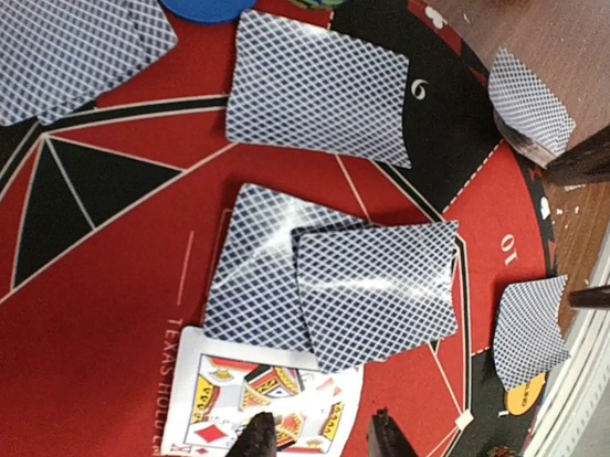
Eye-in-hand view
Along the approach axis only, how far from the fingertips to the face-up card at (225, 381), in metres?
Close to 0.04 m.
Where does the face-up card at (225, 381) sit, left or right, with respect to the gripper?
Left, I think.
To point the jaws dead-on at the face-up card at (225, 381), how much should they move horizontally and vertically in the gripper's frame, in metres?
Shift 0.04 m left and 0.02 m down.
